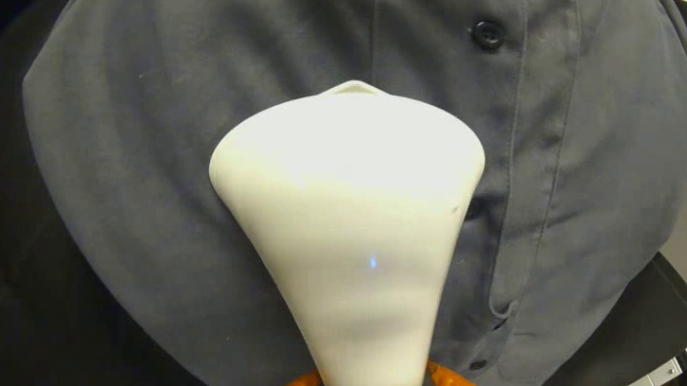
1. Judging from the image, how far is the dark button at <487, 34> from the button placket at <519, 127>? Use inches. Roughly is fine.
2 in
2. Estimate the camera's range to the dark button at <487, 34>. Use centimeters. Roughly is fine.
10 cm
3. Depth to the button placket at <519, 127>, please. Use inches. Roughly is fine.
5 in
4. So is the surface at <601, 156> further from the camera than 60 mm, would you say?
Yep
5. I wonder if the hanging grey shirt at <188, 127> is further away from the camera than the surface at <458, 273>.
Nope
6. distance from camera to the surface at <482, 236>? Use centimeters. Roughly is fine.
15 cm
